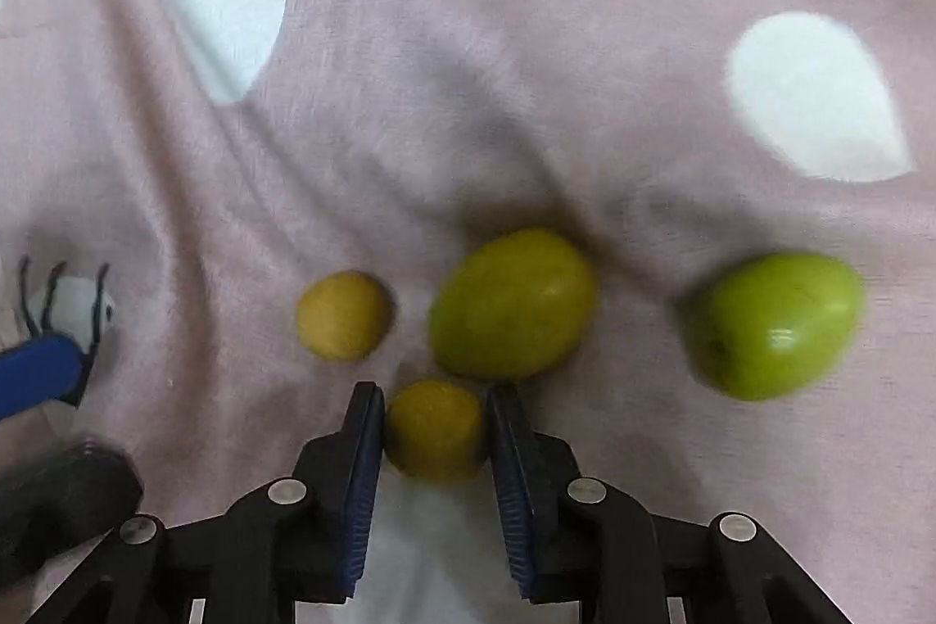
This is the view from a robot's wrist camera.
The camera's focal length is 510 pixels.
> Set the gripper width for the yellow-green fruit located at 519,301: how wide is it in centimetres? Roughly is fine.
roughly 4 cm
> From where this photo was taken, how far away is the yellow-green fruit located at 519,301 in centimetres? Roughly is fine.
Maybe 12 cm.
